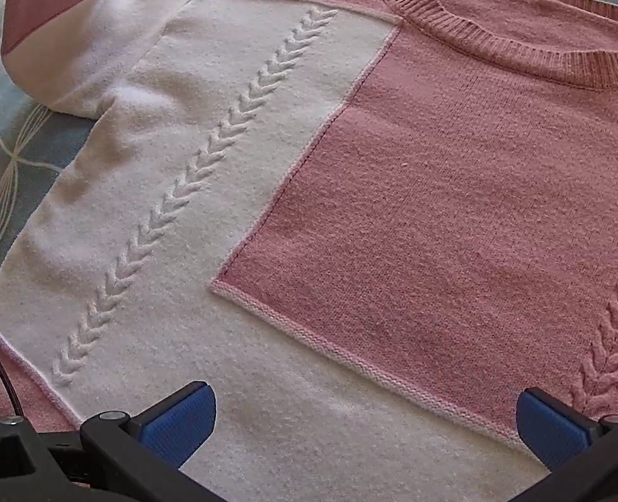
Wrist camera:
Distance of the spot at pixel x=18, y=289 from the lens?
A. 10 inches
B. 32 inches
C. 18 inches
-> A
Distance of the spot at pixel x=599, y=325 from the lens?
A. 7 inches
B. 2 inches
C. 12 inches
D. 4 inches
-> A
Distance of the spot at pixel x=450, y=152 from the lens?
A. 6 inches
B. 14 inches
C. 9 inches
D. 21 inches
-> C
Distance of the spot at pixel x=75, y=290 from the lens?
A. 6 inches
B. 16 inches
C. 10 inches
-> C
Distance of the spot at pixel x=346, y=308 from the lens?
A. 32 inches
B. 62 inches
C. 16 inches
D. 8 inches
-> D
